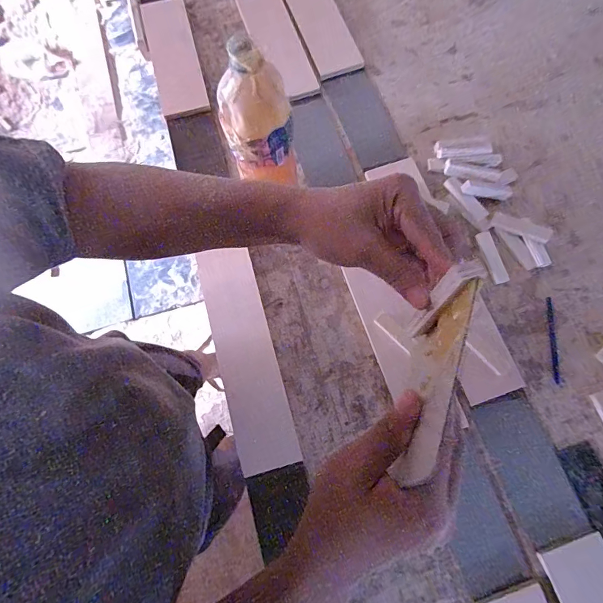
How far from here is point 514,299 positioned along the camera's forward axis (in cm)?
62.0

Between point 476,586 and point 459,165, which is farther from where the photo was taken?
point 459,165

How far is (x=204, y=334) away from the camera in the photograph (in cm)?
141.6

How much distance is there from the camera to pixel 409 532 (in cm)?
53.5

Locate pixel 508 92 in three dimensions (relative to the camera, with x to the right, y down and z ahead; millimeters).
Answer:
(382, -385, 708)

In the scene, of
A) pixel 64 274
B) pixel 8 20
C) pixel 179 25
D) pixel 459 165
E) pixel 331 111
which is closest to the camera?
pixel 459 165

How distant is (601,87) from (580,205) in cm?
25.7

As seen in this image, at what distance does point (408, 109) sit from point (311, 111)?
0.592ft

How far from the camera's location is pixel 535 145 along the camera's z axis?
688mm

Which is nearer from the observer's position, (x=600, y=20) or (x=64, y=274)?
(x=600, y=20)

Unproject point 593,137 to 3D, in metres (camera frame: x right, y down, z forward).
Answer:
(0.523, -0.294, 0.687)

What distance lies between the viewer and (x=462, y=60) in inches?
28.84

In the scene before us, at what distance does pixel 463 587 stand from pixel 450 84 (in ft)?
2.695

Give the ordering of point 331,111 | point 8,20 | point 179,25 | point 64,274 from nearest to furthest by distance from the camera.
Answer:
point 331,111, point 179,25, point 64,274, point 8,20

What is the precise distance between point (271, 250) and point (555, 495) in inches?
22.00

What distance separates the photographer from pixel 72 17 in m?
1.850

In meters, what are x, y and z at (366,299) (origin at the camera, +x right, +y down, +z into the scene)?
(0.102, -0.003, 0.604)

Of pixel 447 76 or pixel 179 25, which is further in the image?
pixel 179 25

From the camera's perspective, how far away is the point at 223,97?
424mm

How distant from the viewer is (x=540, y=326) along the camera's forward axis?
608 mm

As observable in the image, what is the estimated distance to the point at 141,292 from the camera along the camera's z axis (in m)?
1.444

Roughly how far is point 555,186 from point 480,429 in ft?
1.441

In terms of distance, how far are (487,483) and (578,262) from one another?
0.381 metres
